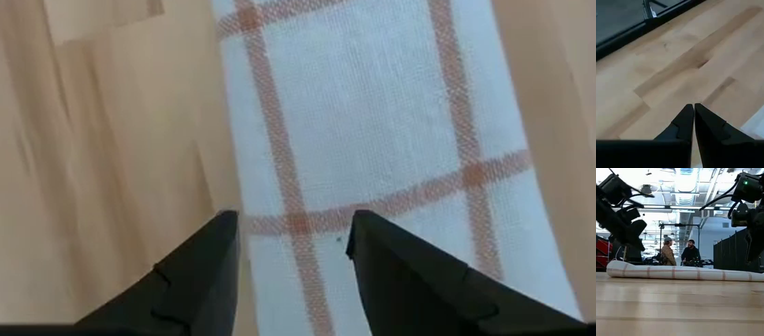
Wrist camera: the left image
1. Euclidean distance, fingertips → the roll at (x=369, y=87)? A rough figure will do. Spell it out.
Seven centimetres.
